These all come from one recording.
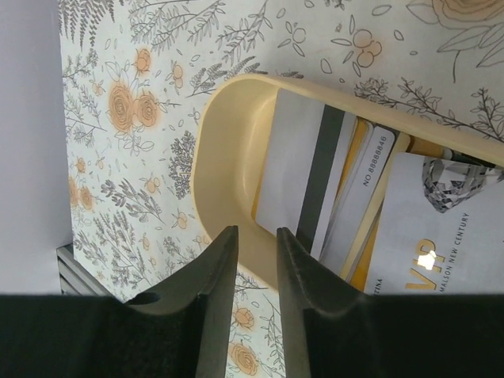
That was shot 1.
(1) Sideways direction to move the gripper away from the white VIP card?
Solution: left
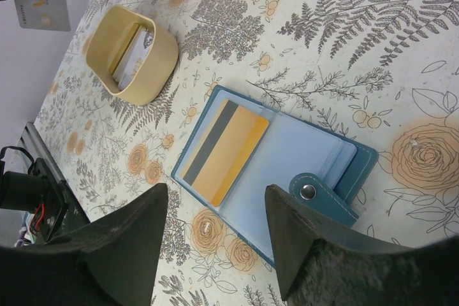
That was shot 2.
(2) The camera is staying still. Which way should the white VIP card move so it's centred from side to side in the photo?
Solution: right
